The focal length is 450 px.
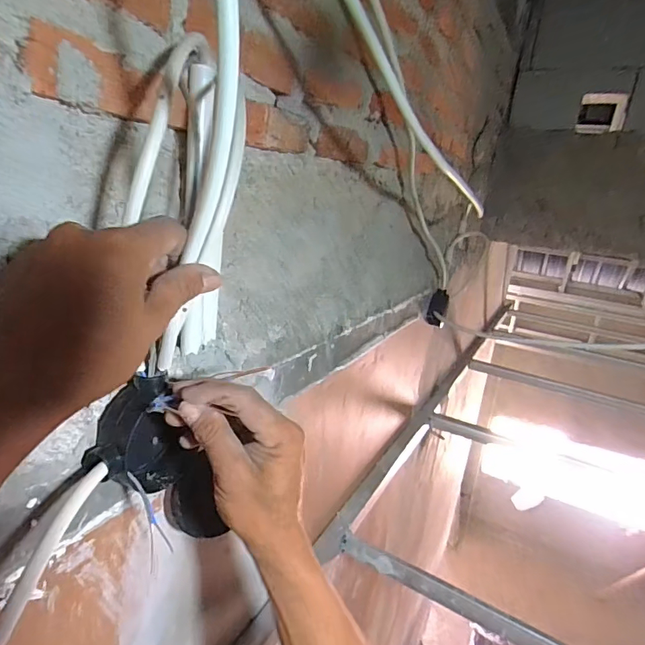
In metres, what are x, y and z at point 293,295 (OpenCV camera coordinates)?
(-0.038, -0.034, 0.581)

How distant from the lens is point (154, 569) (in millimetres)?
416

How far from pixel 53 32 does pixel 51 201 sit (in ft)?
0.33

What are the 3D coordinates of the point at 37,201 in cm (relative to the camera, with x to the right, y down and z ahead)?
(-18.5, -7.8, 29.1)

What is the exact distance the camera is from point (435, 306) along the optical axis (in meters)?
1.09

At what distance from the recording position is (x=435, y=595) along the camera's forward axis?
73.4cm

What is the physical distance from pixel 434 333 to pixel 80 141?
1.03 metres

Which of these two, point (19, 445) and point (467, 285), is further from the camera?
point (467, 285)

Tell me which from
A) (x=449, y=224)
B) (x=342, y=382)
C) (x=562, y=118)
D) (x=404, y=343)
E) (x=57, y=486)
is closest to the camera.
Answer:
(x=57, y=486)

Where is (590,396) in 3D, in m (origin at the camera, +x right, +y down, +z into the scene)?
(0.977, 0.269, 1.677)

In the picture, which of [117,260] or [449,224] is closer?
[117,260]

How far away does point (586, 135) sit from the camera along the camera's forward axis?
1398mm

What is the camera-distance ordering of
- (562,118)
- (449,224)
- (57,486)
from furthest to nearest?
(562,118) → (449,224) → (57,486)

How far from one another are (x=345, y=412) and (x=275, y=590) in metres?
0.48

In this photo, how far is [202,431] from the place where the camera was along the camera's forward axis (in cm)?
30.7

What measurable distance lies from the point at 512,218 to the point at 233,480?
1483 mm

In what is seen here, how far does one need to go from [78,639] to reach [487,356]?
2475 millimetres

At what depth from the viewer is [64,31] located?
0.28 meters

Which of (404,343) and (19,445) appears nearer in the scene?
(19,445)

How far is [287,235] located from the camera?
0.56m

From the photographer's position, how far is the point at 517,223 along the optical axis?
5.021ft

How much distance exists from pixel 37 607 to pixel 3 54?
0.36 metres

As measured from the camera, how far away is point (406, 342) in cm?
102.6
